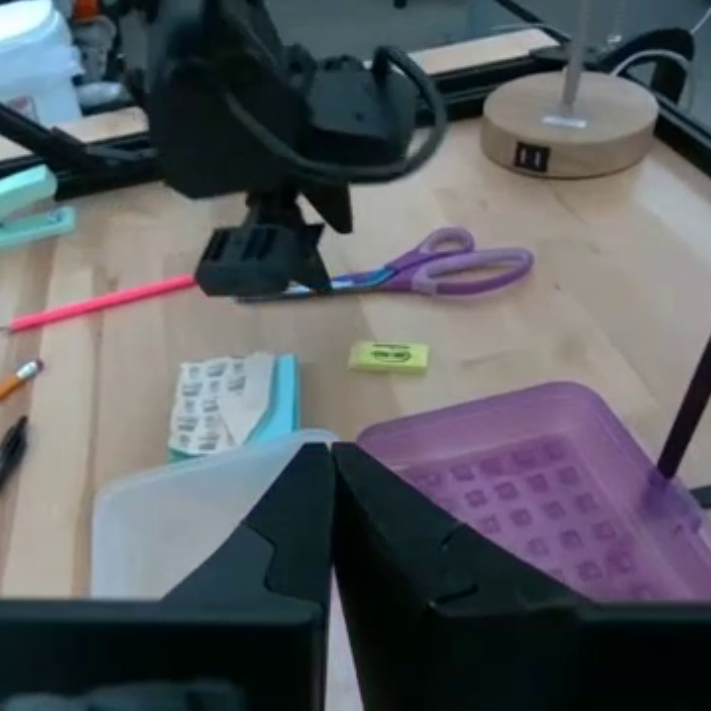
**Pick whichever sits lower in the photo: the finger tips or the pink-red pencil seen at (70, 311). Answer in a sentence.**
The finger tips are lower in the photo.

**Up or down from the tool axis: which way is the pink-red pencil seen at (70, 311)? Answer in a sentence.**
It's down.

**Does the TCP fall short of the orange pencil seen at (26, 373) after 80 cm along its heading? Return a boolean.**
false

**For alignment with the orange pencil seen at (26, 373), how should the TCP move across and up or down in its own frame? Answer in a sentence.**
The gripper should go 17.6 cm to the left and 11.0 cm down.

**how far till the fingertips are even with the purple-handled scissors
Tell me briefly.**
Approximately 36.9 cm.

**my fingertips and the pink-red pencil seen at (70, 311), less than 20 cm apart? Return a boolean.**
false

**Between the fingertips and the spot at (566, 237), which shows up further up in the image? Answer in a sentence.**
In the image, the spot at (566, 237) appears further up.

